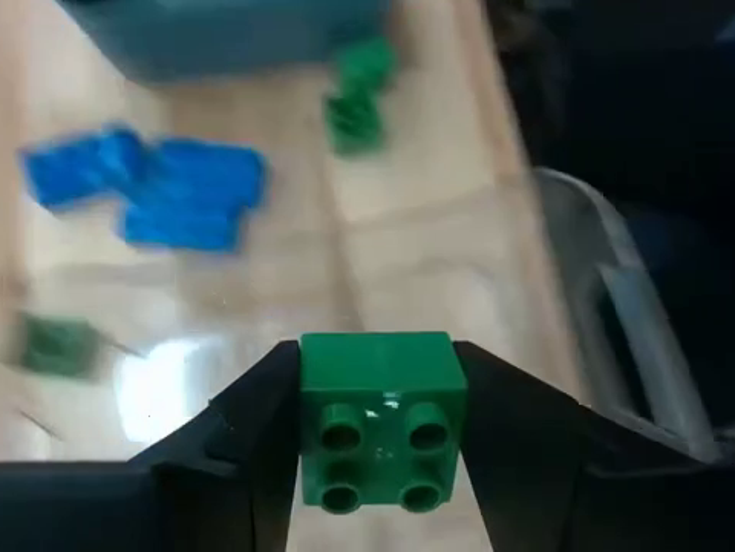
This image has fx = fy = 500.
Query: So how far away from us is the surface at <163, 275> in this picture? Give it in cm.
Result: ~28.7 cm
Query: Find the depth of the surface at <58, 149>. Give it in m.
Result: ~0.276 m
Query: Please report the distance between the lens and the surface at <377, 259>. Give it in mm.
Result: ~316 mm
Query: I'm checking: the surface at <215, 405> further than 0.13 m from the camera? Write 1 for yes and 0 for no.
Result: 0
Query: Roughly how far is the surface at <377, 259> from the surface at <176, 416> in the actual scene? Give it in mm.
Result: ~151 mm
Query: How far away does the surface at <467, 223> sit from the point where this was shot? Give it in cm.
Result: ~33.4 cm
